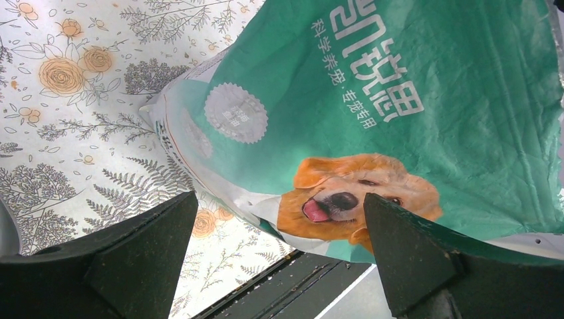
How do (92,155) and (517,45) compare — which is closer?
(517,45)

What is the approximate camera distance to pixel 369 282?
0.602m

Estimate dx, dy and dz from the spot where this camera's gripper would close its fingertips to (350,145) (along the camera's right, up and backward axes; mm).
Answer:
(39, 28, -8)

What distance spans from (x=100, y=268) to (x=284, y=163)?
4.71 inches

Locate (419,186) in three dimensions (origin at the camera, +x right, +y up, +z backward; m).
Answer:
(0.084, -0.015, -0.176)

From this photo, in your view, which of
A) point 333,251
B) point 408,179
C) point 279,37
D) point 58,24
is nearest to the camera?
point 279,37

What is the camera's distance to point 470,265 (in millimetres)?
65

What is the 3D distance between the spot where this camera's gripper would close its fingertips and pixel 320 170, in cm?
4.3

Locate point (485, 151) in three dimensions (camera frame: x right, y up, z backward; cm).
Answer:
(9.9, 0.5, -13.8)

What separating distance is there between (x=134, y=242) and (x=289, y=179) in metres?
0.117

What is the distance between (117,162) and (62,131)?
6.3 cm

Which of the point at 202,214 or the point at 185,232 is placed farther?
the point at 202,214

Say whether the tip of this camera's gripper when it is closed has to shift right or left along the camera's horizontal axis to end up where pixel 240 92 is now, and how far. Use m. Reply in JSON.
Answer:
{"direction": "left", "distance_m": 0.021}

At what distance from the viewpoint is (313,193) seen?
210mm

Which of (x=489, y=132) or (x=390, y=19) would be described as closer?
(x=390, y=19)

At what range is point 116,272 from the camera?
78 millimetres

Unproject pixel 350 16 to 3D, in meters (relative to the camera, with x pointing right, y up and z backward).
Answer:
(0.026, 0.057, -0.110)

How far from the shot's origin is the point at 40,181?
0.297 meters

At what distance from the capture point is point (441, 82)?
0.401ft

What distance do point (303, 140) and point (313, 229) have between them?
10.3 cm

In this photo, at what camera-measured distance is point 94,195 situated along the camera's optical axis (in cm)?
32.5

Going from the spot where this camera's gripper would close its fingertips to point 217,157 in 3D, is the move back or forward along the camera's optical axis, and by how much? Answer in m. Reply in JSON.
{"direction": "forward", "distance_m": 0.052}

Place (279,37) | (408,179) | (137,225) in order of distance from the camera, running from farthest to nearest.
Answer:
(408,179) > (279,37) > (137,225)

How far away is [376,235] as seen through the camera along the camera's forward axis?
131 millimetres

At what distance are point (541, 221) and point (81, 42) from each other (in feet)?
1.464

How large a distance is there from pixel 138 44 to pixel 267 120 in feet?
0.945

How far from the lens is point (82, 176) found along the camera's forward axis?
0.318 metres
